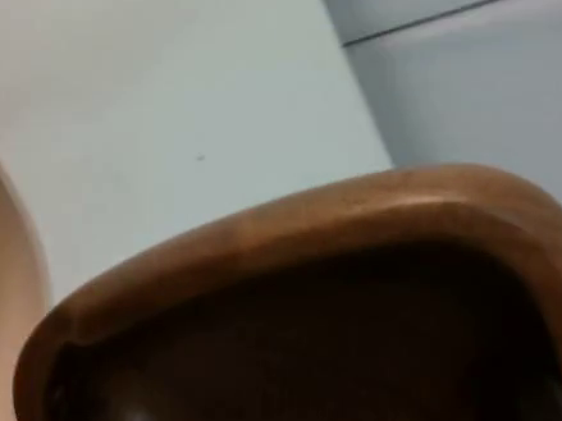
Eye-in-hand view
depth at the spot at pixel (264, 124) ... 0.526 m
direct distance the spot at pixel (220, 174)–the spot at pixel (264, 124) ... 0.054 m
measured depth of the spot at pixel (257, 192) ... 0.516 m
